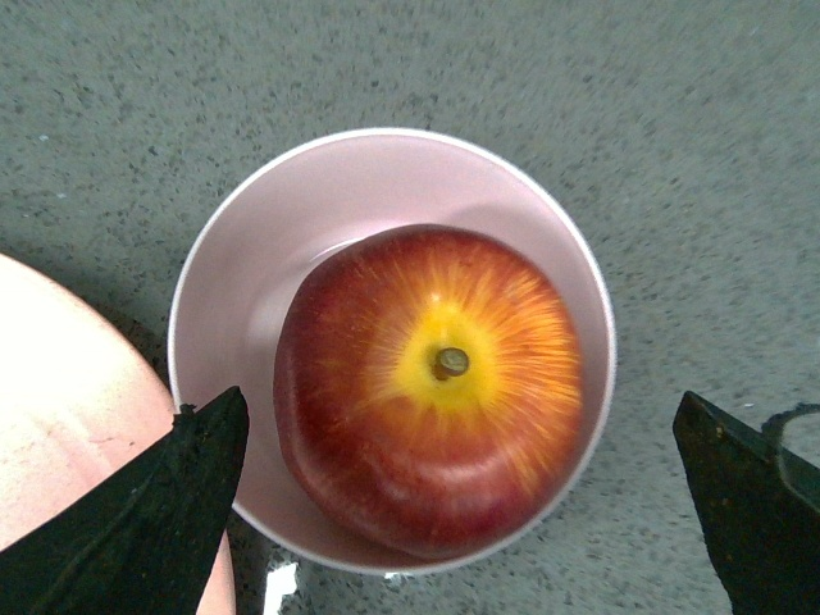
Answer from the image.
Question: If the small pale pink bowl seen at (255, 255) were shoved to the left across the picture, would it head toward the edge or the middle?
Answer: the edge

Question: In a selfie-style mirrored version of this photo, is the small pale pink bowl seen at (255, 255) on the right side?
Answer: yes

